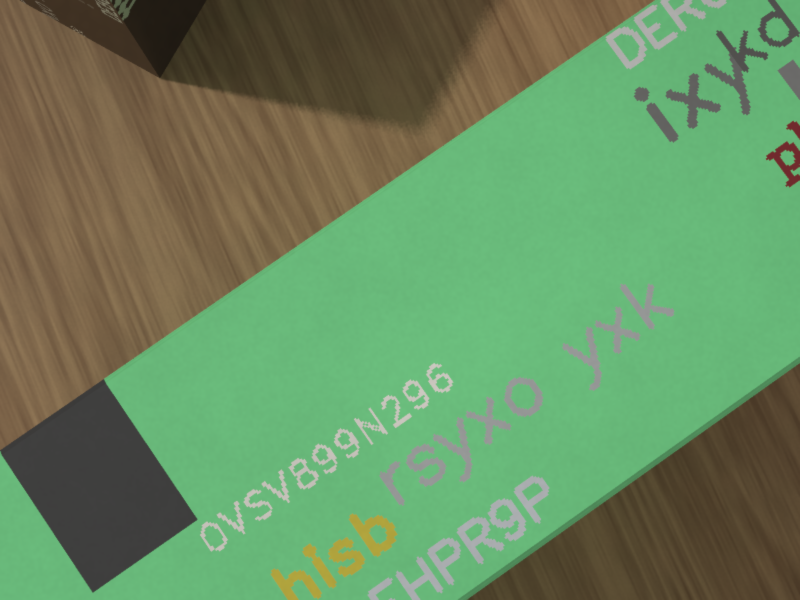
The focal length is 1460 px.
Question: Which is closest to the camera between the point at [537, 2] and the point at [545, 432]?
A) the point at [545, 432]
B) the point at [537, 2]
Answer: A)

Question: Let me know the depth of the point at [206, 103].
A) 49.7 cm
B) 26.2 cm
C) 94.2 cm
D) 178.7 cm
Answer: A)

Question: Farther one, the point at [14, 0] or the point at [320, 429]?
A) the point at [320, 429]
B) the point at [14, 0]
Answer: B)

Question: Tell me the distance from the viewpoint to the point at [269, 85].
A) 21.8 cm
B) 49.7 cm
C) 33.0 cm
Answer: B)

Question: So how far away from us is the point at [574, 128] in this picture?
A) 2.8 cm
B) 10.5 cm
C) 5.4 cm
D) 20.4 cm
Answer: D)

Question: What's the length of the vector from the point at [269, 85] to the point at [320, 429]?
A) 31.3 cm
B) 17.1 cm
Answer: A)

